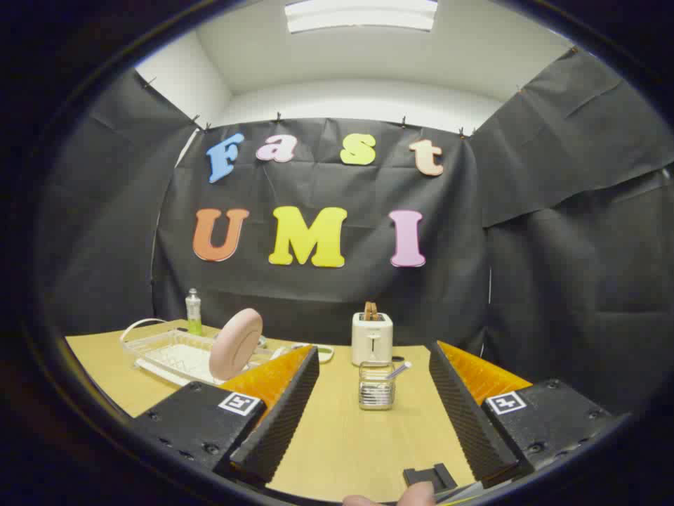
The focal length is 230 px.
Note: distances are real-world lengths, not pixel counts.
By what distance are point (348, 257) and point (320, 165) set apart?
564 millimetres

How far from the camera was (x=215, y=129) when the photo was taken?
1171mm

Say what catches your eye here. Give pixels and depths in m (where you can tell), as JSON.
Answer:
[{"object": "small green bottle", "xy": [192, 313], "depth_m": 0.689}, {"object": "wooden table", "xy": [349, 443]}, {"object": "white toaster", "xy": [371, 338], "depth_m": 0.595}, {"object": "pink plate", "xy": [236, 343]}, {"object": "clear dish rack", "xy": [166, 349]}, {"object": "small wire basket", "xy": [376, 385]}]

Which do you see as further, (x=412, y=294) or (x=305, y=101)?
(x=305, y=101)

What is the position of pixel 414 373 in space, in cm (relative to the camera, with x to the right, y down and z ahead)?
(19.6, 37.8, 50.6)

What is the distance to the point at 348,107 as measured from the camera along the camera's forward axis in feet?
3.800

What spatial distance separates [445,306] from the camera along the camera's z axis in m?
0.922

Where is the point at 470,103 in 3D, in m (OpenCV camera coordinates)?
(0.862, -1.244, 1.029)

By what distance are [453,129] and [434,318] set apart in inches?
51.57

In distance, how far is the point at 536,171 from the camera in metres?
0.561

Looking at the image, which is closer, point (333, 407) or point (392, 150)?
point (333, 407)

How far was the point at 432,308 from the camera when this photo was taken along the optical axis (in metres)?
0.929

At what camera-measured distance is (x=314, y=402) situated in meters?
0.366

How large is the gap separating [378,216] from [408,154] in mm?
468

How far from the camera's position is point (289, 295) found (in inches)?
37.99

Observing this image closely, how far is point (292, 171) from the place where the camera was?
3.552ft

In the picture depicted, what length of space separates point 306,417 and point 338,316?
64.7cm
